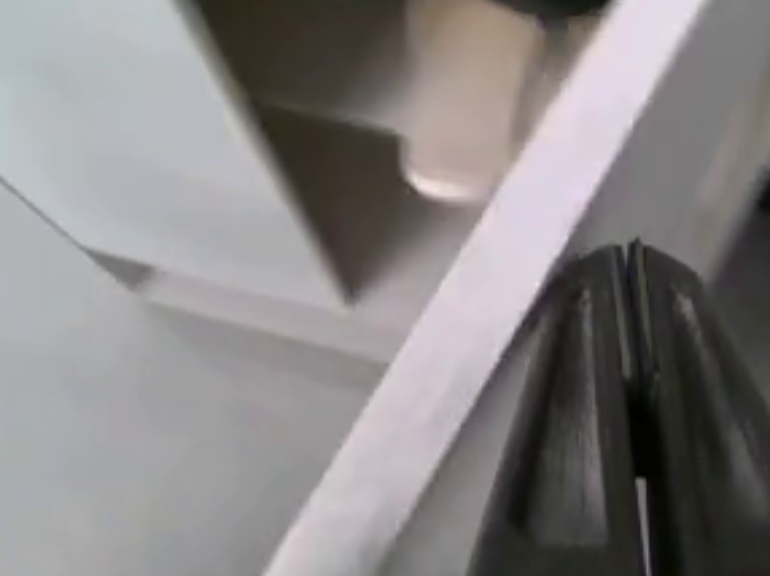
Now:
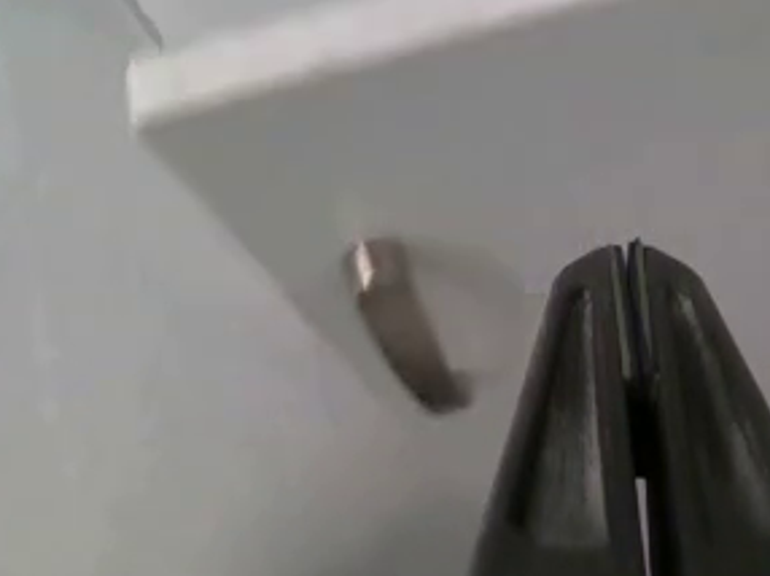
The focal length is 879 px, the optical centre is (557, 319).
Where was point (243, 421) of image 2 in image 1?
[56, 465]
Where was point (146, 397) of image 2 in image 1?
out of view
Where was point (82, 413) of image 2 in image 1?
out of view
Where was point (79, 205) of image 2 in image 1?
out of view
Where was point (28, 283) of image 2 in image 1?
out of view
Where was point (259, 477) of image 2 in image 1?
[84, 519]
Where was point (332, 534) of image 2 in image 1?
[172, 561]
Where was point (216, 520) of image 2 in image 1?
[43, 573]
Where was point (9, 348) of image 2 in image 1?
out of view
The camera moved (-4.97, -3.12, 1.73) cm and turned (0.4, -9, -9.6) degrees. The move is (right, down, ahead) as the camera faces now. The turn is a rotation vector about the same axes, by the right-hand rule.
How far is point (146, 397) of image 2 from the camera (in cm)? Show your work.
Match in image 1: out of view, so can't triangulate
Depth ≈ 103.1 cm
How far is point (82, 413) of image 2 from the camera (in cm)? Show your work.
Match in image 1: out of view, so can't triangulate
Depth ≈ 103.2 cm
